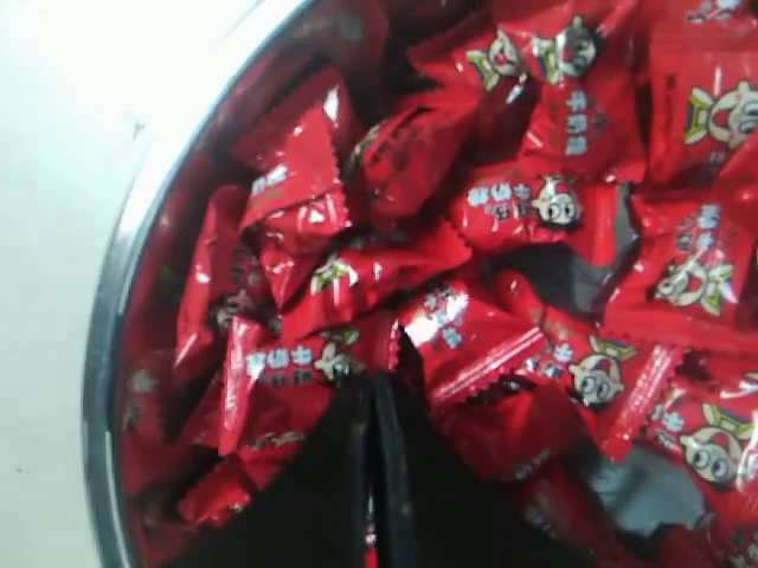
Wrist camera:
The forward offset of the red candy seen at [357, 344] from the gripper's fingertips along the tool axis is 0.013 m.
